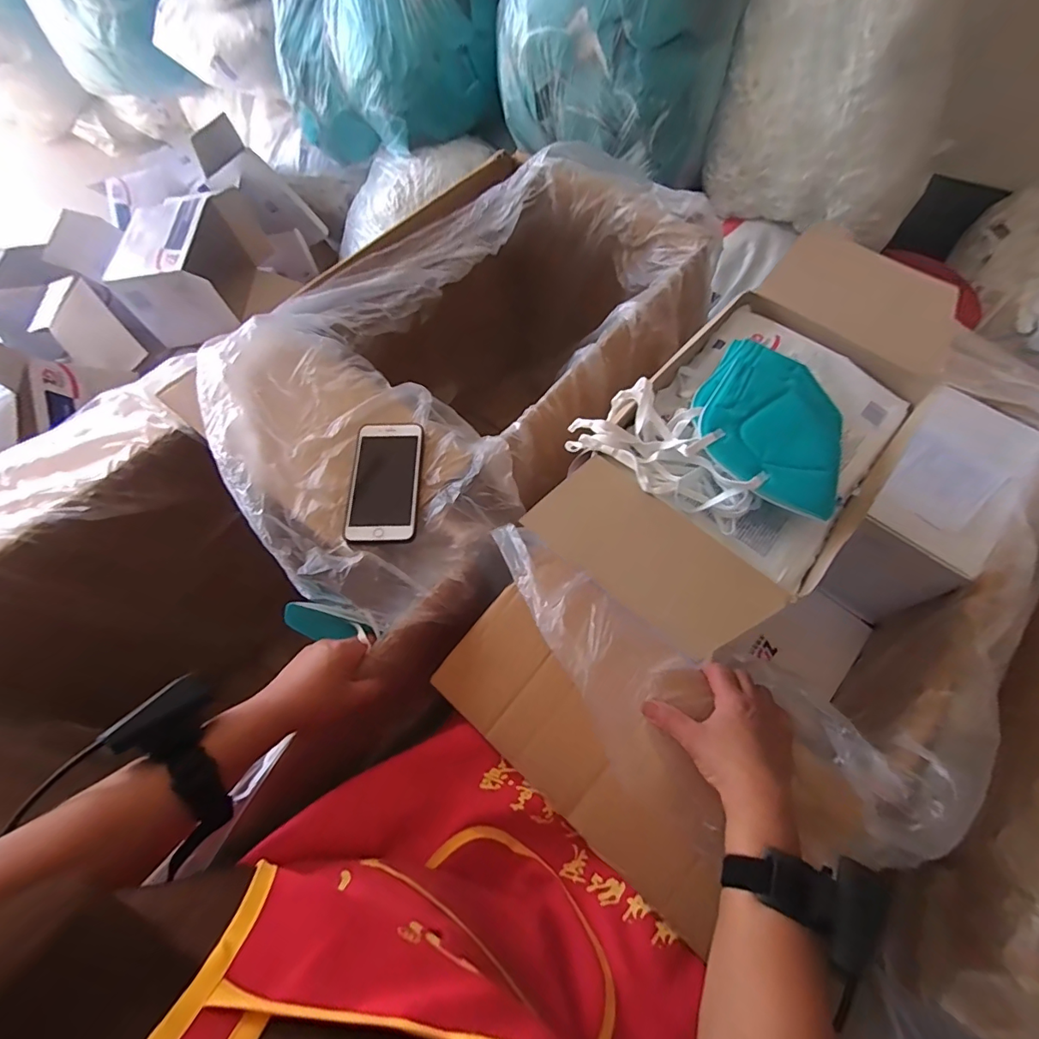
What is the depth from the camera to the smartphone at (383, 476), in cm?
57.4
